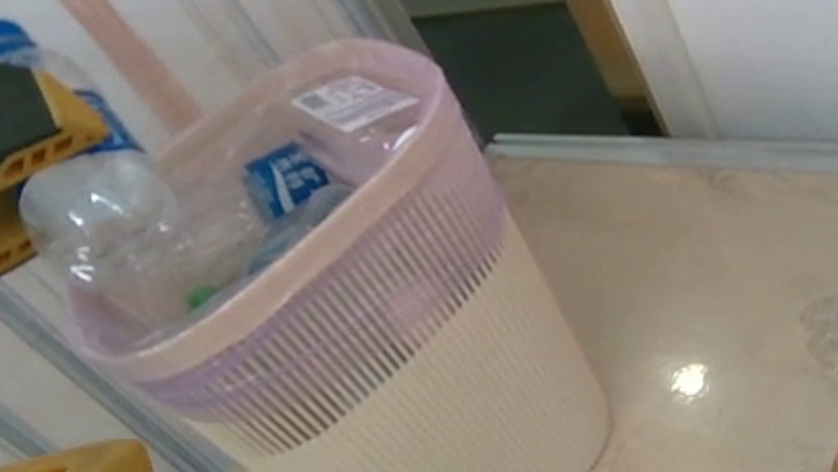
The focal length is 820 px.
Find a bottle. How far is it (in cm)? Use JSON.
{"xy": [98, 211], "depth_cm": 36.1}
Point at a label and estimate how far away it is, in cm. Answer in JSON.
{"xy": [352, 105], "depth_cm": 52.8}
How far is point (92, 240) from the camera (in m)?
0.364
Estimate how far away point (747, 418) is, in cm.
55.5
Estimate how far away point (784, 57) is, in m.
0.760
